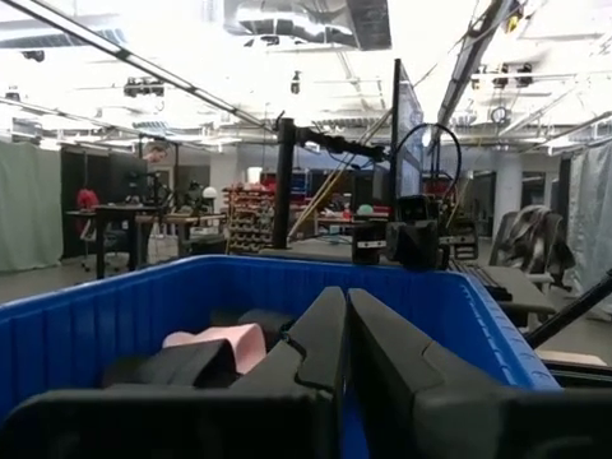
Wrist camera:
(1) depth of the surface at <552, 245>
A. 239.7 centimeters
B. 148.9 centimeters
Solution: A
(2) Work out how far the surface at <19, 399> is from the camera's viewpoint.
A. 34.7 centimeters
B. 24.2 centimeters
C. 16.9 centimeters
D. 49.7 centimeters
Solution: A
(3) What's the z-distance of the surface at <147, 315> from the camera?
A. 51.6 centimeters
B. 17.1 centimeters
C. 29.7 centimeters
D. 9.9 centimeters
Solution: A
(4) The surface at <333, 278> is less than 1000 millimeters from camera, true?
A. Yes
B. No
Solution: A
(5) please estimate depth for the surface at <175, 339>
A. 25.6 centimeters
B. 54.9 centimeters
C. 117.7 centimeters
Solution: B
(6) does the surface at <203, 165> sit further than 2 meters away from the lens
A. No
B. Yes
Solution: B
